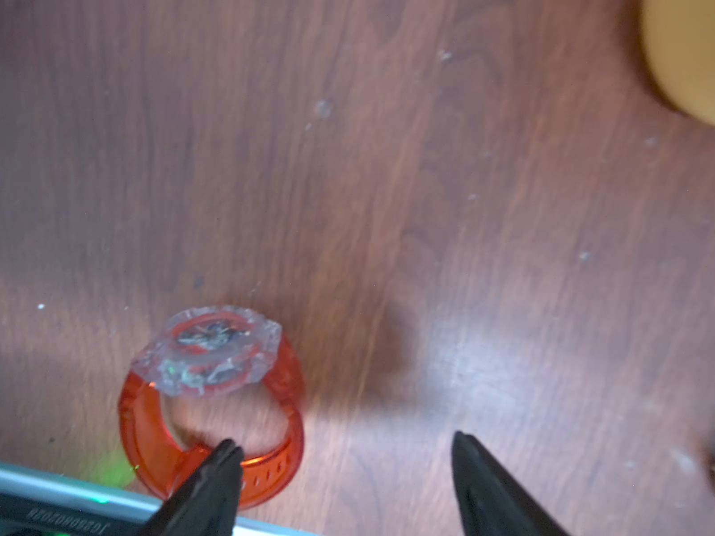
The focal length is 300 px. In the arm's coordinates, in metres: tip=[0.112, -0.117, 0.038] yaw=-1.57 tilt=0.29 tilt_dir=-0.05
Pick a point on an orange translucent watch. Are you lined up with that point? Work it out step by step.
Orange translucent watch: at (164, 464)
Going straight down, the gripper lands at: (351, 390)
Offset right in the image ≈ -0.073 m
Offset up in the image ≈ -0.023 m
Image right, in the arm's axes = (cos(yaw), sin(yaw)) = (cos(-1.57), sin(-1.57)) = (0.001, -1.000)
Image up, in the arm's axes = (-sin(yaw), cos(yaw)) = (1.000, 0.001)
Move = offset right · image right + offset up · image up = -0.073 · (0.001, -1.000) + (-0.023) · (1.000, 0.001) = (-0.023, 0.073) m
Goal = tip + move = (0.112, -0.117) + (-0.023, 0.073) = (0.089, -0.044) m
Distance to move = √((-0.023)² + 0.073²) = 0.077 m
Lined up (within 0.02 m)? 0.077 ≥ 0.02, so no
